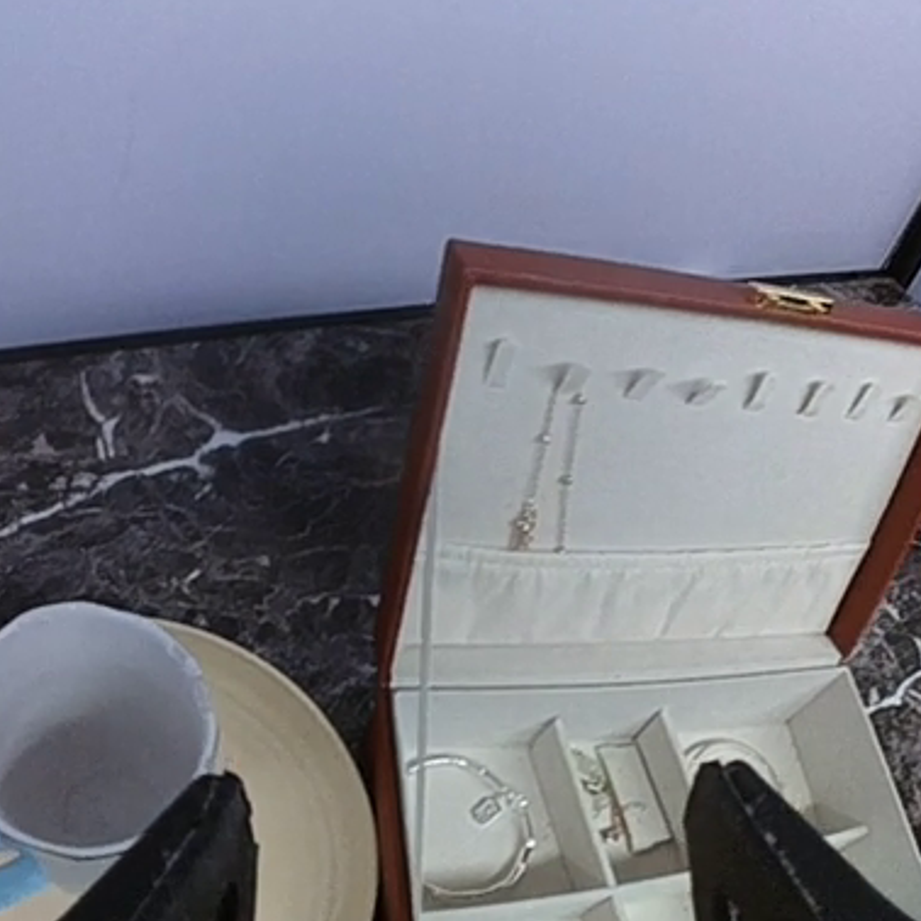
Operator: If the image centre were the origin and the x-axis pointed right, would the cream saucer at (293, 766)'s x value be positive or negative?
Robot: negative
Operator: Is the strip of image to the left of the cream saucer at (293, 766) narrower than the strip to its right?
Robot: yes
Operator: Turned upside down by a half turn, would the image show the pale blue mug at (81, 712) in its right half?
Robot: yes
